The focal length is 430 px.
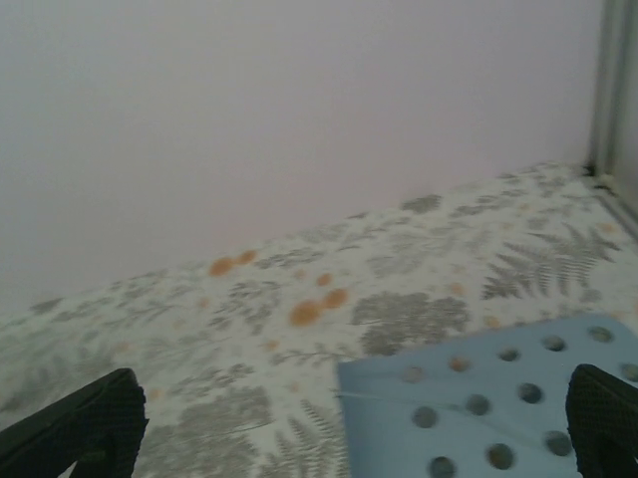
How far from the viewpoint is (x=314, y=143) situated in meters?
0.547

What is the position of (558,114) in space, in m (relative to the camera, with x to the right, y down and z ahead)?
(0.307, -0.161, 0.526)

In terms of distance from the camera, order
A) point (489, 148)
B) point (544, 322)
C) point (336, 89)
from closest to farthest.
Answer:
point (544, 322), point (336, 89), point (489, 148)

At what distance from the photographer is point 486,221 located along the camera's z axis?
523mm

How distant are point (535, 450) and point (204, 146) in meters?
0.473

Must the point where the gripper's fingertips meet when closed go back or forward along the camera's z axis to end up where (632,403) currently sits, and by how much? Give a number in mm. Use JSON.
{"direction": "back", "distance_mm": 25}

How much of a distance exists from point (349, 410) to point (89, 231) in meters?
0.464

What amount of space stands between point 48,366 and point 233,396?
0.992 feet

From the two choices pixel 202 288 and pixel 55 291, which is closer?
pixel 202 288

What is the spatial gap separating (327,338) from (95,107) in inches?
14.74

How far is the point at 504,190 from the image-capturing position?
1.823ft

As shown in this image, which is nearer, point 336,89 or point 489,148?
point 336,89

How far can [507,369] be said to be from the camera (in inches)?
13.70

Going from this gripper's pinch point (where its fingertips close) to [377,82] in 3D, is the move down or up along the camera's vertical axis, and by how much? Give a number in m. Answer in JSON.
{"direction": "up", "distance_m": 0.218}

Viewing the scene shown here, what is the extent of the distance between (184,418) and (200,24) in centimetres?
41.2

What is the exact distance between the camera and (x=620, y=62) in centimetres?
46.1

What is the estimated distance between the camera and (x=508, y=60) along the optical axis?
48.0 cm

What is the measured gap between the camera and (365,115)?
0.523 meters

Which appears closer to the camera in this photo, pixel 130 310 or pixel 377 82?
pixel 377 82

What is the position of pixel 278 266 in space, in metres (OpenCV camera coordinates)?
(-0.054, 0.037, 0.592)

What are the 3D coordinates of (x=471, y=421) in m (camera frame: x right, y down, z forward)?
(0.117, 0.140, 0.318)

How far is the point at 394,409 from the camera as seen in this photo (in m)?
0.348

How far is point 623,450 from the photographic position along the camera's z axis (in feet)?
0.237

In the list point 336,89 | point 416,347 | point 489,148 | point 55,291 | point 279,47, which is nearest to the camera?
point 416,347

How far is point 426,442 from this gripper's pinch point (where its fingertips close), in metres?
0.262

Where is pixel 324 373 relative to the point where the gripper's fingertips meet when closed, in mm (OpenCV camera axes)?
(-3, 104, 346)

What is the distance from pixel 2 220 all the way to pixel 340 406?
1.752 feet
